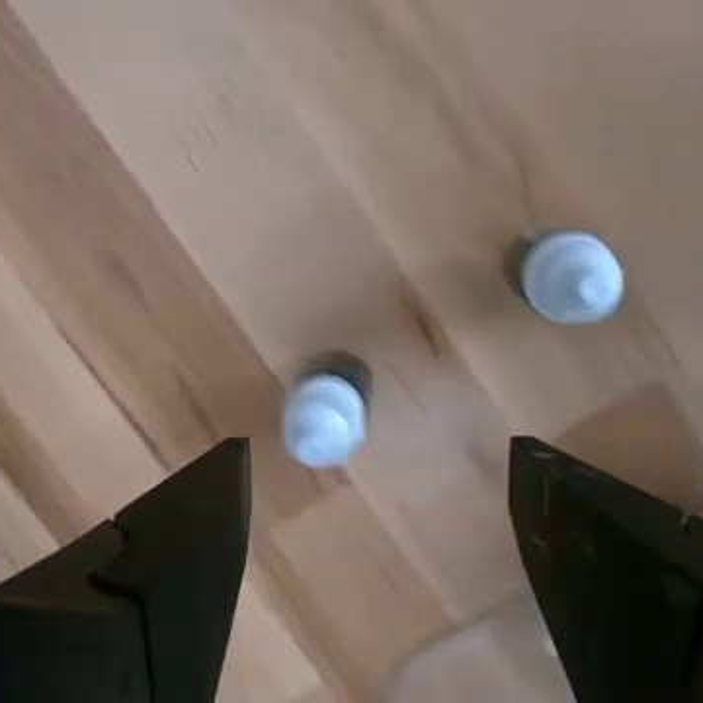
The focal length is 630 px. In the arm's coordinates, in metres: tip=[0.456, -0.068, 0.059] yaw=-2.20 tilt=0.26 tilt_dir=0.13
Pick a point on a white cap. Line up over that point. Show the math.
White cap: pixel (323, 416)
Going straight down, the gripper lands at: (407, 385)
Offset right in the picture ≈ -0.016 m
Offset up in the picture ≈ 0.001 m
Picture right, in the arm's axes = (cos(yaw), sin(yaw)) = (cos(-2.20), sin(-2.20)) = (-0.589, -0.808)
Picture up, in the arm's axes = (-sin(yaw), cos(yaw)) = (0.808, -0.589)
Move = offset right × picture right + offset up × picture up = -0.016 × (-0.589, -0.808) + 0.001 × (0.808, -0.589) = (0.010, 0.012) m
Goal = tip + move = (0.456, -0.068) + (0.010, 0.012) = (0.466, -0.056) m
Distance to move = √(0.010² + 0.012²) = 0.016 m
Lined up before moving (within 0.02 m)? 0.016 < 0.02, so yes
